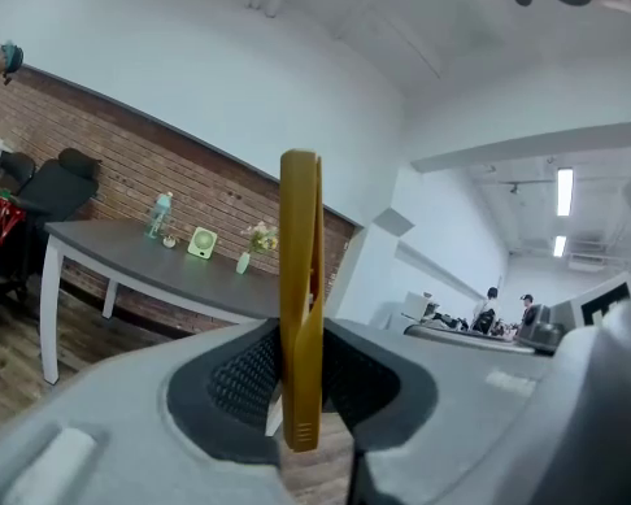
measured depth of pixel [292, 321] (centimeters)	9
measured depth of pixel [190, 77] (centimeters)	85
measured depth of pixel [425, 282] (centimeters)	246
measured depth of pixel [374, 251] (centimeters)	174
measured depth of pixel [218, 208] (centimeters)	126
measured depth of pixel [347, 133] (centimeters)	149
